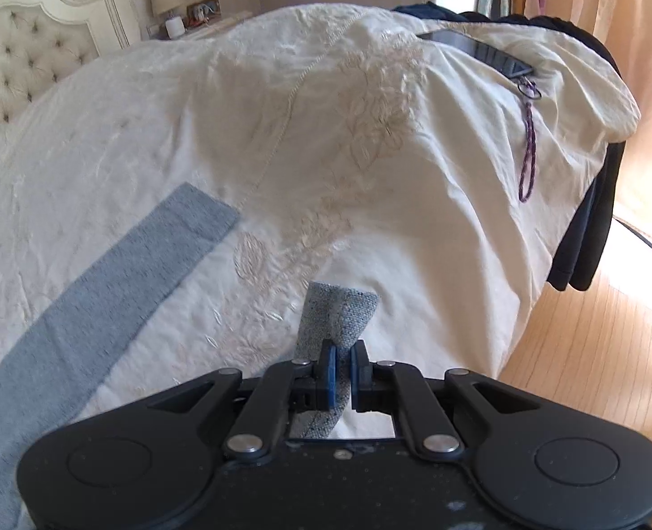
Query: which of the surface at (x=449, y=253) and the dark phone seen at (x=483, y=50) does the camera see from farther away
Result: The dark phone seen at (x=483, y=50)
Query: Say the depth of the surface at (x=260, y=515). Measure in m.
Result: 0.040 m
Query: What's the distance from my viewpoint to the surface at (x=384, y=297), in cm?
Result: 30.2 cm
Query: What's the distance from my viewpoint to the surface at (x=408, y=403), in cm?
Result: 7.1 cm
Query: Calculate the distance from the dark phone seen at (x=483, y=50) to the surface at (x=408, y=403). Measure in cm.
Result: 48.1 cm
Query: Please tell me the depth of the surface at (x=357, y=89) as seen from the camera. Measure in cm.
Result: 33.0 cm
